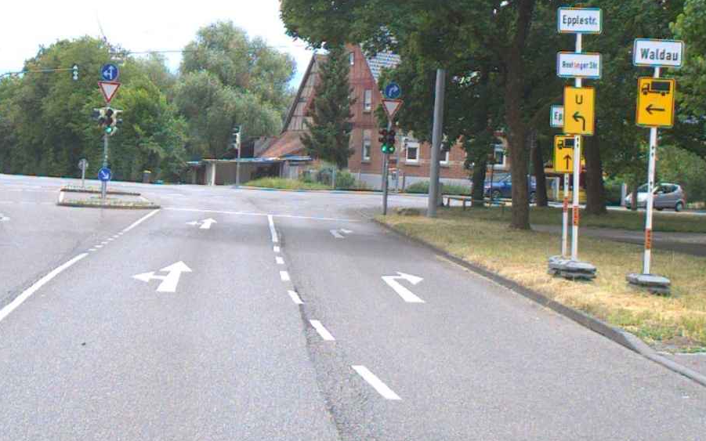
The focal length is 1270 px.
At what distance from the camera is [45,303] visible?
13713 mm

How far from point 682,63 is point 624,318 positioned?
4.19m

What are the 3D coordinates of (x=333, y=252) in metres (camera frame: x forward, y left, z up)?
(24.75, 0.38, -0.59)

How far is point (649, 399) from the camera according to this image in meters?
9.53

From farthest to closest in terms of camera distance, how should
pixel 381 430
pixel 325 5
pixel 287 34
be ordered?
pixel 287 34 > pixel 325 5 > pixel 381 430

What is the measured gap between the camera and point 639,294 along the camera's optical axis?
51.5 ft

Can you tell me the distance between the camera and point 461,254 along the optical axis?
24.5 m

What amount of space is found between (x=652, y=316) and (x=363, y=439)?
7.03 metres

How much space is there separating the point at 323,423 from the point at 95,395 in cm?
161

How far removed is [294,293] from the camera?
15961 mm

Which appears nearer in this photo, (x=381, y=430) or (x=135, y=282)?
(x=381, y=430)

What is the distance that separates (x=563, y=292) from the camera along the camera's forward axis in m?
16.4

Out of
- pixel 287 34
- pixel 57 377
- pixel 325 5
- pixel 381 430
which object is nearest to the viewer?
pixel 381 430

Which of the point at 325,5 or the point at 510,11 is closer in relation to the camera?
the point at 325,5

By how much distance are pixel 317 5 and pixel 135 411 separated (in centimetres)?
2371

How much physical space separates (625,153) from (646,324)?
4738 cm

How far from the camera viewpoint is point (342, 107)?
258 feet

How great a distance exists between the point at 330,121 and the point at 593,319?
64671 millimetres

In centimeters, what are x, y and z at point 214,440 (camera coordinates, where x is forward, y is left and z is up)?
(722, 79, -119)

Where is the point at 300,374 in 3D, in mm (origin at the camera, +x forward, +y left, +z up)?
(9758, 407, -1123)

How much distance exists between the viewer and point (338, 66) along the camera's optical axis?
257 feet

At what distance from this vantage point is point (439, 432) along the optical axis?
787cm
